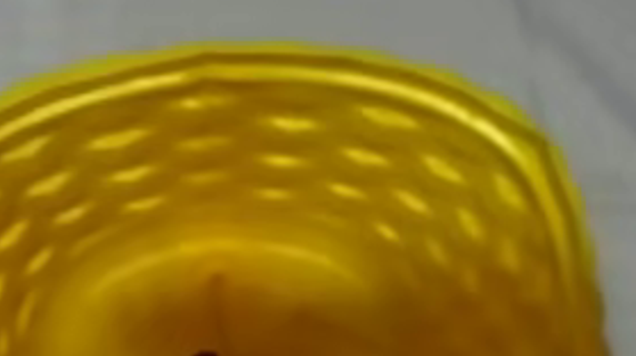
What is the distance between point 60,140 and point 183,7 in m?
0.138

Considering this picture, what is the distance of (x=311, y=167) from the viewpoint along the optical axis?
0.855ft

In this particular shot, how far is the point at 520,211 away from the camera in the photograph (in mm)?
224

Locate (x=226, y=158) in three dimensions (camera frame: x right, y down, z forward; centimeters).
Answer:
(-2.6, -0.6, 25.7)

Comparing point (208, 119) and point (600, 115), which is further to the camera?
point (600, 115)

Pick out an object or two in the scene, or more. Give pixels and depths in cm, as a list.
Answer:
- basket (242, 147): 25.3 cm

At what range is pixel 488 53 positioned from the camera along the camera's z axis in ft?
1.145

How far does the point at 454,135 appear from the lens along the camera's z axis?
9.01 inches

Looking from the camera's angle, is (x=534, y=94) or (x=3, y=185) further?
(x=534, y=94)

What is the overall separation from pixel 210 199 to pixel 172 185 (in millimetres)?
16

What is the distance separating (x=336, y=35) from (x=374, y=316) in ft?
0.379

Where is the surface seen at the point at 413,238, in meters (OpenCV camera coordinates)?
(0.029, 0.019, 0.270)

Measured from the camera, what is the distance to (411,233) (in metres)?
0.269

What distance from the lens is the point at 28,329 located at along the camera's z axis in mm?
271

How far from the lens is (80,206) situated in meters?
0.258

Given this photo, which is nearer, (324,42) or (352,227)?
(352,227)

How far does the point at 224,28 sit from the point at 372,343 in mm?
137

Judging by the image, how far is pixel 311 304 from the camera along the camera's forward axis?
0.299 m
